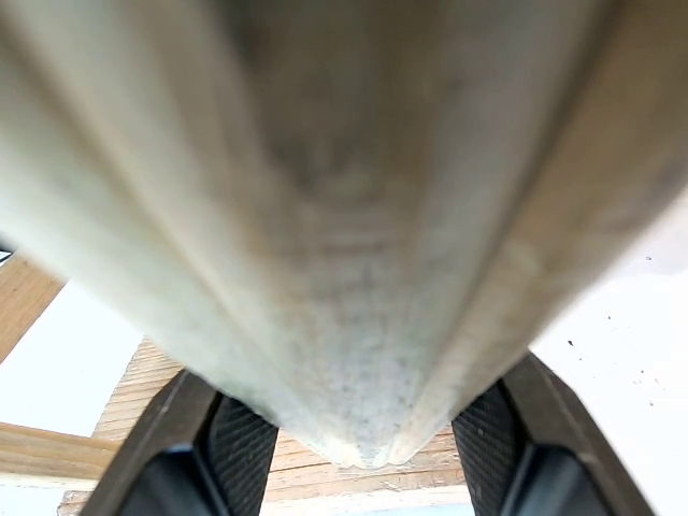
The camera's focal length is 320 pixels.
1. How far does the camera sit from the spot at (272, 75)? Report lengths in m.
The depth is 0.030 m.
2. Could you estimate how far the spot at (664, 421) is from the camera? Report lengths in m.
Close to 0.162 m.
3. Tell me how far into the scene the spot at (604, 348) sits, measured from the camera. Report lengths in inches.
I'd estimate 7.6 in.
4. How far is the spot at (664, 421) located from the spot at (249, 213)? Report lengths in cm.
About 22.5 cm, straight-line.
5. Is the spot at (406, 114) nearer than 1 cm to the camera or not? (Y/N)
N
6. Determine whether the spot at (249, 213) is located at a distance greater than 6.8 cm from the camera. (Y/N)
N
